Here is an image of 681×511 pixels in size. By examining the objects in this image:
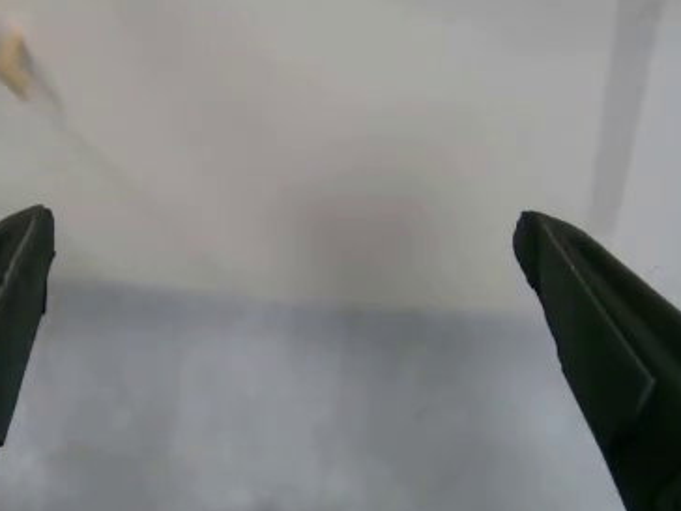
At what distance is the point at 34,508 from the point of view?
0.883m

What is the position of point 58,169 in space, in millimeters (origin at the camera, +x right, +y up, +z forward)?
(-278, 86, 566)

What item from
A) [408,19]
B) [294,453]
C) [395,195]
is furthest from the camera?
[294,453]

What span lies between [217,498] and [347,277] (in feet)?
1.222

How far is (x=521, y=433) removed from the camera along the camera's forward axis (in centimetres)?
77.1

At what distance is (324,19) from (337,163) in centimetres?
15.2

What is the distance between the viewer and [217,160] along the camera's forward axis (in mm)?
508

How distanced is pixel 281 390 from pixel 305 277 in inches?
8.77

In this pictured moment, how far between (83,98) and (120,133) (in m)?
0.047

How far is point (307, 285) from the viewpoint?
73.8 centimetres

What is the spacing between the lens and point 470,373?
0.814m

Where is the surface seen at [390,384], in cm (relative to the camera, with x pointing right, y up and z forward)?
(6.1, -17.0, 83.2)

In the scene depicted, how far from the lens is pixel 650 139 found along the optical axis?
16.43 inches

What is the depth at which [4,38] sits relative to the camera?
39.6cm

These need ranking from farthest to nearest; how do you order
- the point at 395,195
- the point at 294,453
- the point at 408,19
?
1. the point at 294,453
2. the point at 395,195
3. the point at 408,19

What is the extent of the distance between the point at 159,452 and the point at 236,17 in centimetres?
70.2

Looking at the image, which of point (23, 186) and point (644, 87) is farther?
point (23, 186)

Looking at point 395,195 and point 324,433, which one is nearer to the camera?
point 395,195

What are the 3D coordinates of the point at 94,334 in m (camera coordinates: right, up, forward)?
(-0.418, -0.134, 0.987)

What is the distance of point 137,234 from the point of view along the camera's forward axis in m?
0.681

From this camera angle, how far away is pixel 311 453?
81.9 cm

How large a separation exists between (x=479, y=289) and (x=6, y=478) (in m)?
0.792

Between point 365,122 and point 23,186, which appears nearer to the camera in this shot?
point 365,122
